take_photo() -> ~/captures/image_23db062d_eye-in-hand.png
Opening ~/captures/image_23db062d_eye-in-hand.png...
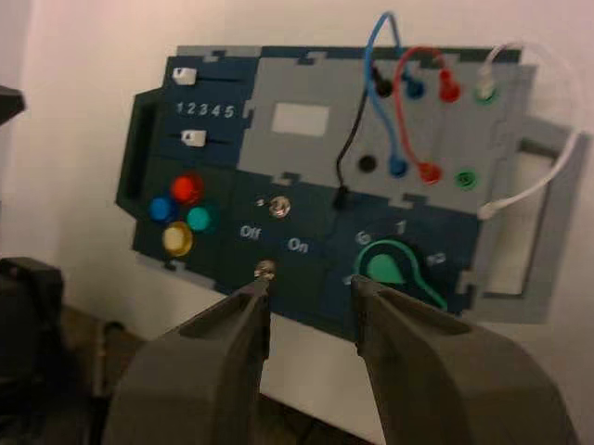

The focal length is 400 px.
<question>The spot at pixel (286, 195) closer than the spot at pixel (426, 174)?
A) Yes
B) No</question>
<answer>B</answer>
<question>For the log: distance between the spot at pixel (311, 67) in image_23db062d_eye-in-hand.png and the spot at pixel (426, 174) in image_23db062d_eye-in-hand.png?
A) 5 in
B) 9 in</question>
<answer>A</answer>
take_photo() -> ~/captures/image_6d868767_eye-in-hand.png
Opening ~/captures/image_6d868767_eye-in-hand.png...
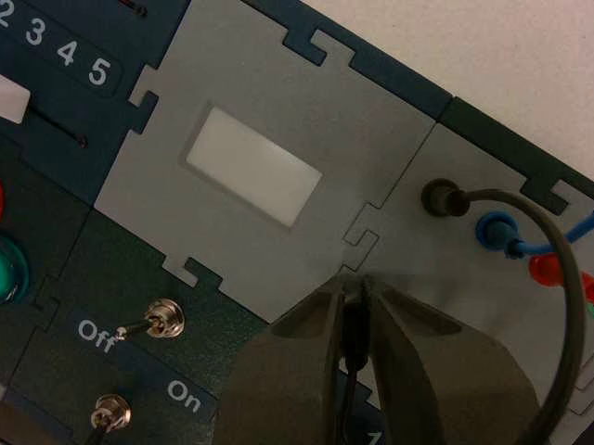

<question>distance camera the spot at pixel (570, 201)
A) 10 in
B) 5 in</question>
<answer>B</answer>
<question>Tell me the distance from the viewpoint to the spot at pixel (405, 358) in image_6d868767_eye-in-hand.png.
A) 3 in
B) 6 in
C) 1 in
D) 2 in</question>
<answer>A</answer>
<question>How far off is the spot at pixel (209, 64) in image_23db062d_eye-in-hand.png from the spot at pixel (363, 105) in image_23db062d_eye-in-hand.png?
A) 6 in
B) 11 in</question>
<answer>A</answer>
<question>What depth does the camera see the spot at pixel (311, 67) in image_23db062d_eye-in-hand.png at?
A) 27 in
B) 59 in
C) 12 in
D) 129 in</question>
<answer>C</answer>
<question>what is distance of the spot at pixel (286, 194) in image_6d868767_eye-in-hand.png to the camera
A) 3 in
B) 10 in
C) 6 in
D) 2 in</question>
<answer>C</answer>
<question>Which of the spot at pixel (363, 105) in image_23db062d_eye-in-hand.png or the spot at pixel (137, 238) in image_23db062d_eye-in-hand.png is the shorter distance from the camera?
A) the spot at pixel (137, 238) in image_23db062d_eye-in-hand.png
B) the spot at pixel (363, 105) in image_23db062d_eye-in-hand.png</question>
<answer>B</answer>
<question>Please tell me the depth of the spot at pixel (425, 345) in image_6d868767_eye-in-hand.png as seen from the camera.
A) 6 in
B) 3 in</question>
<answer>B</answer>
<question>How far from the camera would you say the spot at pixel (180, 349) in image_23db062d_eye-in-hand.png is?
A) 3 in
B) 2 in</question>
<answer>A</answer>
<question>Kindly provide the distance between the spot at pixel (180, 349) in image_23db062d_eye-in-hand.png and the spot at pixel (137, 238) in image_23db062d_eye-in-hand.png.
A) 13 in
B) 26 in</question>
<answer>A</answer>
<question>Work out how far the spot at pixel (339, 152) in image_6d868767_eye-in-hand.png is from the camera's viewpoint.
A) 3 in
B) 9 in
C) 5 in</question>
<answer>C</answer>
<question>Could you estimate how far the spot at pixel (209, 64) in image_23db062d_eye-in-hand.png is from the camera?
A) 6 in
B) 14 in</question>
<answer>B</answer>
